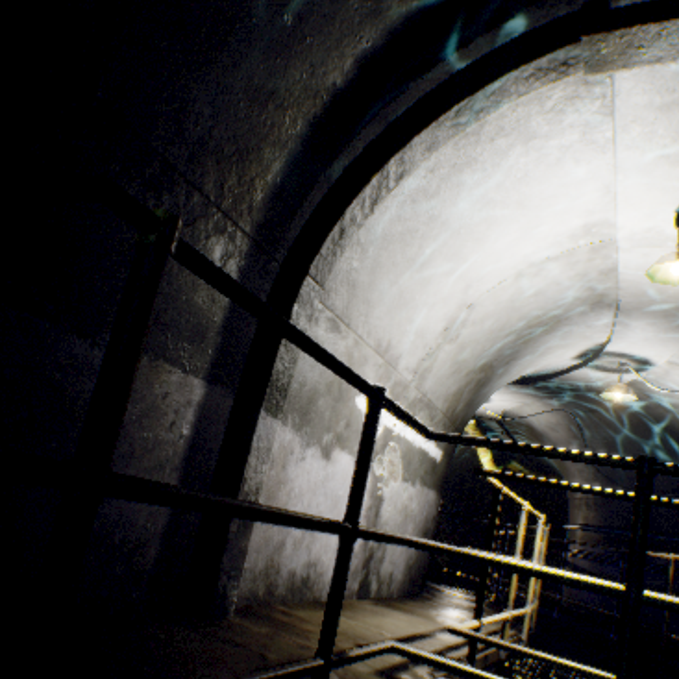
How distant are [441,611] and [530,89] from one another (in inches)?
203

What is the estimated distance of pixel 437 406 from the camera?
7.15 meters

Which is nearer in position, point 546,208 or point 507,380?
point 546,208

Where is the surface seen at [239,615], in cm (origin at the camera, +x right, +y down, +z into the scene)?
(-64, 178, 364)

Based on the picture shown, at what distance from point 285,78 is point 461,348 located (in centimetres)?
424

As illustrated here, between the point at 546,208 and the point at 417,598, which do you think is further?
the point at 417,598

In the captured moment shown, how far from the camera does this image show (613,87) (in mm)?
4074

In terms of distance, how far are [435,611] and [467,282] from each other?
3.50 m

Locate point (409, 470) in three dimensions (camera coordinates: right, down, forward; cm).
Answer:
(79, 152, 676)

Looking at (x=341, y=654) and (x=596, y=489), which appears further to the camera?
(x=596, y=489)

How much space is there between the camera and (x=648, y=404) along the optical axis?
10.1 m

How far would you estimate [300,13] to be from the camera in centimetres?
312

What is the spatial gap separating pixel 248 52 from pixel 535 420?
37.5 ft

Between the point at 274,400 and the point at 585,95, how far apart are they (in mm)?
2931

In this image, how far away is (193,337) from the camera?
3.32 metres

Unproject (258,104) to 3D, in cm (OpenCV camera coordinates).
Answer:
(-45, -125, 326)

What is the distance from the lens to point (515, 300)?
265 inches

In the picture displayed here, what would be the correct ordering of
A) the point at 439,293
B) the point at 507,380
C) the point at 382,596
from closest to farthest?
1. the point at 439,293
2. the point at 382,596
3. the point at 507,380

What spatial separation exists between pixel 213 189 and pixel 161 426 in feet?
4.36

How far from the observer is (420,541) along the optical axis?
2.66m

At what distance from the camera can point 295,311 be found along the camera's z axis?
3.81 meters

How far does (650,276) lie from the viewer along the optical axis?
528cm

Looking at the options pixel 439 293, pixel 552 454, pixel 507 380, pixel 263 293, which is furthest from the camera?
pixel 507 380
